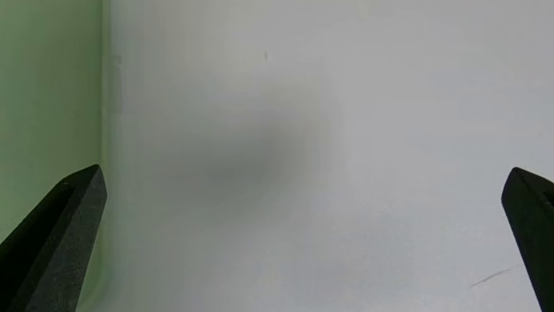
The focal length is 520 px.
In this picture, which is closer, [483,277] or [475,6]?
[483,277]

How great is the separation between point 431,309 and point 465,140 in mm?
91

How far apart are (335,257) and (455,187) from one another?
7.4 centimetres

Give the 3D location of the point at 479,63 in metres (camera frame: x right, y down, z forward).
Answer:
(0.108, -0.049, 0.288)

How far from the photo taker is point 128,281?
10.40 inches

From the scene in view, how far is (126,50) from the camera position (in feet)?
0.921

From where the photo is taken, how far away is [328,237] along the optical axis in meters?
0.272

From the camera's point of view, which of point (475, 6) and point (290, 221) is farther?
point (475, 6)

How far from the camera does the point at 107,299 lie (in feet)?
0.861

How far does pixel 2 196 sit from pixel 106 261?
65 mm

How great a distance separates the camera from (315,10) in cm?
28.9

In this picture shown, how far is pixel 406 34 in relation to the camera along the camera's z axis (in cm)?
28.9

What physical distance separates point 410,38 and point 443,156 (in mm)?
66

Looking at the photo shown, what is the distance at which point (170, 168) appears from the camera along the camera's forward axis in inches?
10.76

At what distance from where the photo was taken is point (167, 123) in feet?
0.907

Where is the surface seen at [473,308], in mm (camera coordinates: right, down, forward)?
(103, 80, 269)

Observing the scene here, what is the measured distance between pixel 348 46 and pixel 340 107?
3.3cm

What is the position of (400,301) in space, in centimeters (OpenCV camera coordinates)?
(6.5, 7.6, 26.8)

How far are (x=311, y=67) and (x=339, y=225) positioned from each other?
0.085m

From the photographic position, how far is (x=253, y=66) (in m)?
0.283
